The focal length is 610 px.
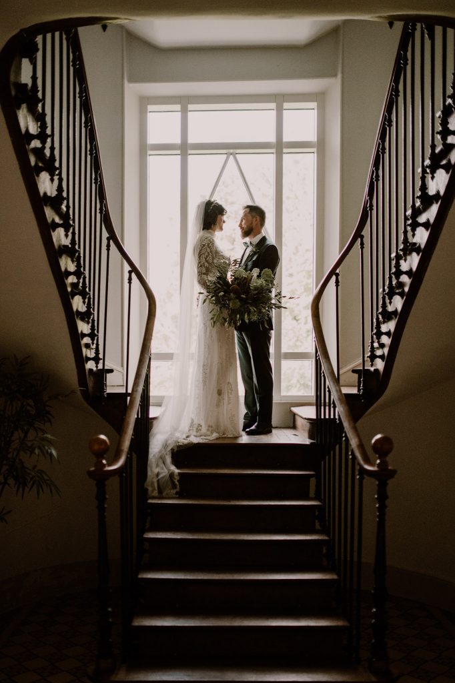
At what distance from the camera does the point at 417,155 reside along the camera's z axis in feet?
17.1

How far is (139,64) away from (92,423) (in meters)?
3.40

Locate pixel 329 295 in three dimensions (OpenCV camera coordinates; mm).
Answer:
(955, -426, 5656)

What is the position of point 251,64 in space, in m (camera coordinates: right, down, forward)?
(0.22, -2.61, 5.72)

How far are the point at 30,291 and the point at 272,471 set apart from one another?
1881 mm

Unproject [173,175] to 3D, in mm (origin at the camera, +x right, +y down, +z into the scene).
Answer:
(-536, -1642, 5980)

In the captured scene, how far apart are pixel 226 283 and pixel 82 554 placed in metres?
2.55

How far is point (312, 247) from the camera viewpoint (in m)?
5.86

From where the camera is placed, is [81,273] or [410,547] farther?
[410,547]

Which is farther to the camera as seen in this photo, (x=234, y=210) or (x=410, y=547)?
(x=234, y=210)

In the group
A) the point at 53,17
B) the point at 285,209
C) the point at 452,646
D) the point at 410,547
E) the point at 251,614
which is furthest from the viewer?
the point at 285,209

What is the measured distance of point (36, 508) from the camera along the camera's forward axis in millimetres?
4789

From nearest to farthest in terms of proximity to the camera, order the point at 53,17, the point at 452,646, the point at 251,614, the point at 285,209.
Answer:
the point at 53,17 → the point at 251,614 → the point at 452,646 → the point at 285,209

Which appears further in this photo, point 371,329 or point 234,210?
point 234,210

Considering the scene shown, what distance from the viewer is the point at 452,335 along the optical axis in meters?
3.91

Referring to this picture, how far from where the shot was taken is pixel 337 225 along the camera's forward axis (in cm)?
552

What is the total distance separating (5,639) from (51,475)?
129 centimetres

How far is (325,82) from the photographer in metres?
5.71

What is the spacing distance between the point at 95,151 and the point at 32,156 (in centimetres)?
89

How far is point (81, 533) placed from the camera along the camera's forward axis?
498 cm

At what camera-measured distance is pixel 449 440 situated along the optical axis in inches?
193

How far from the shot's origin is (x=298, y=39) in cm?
560

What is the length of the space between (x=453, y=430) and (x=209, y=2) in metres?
3.70
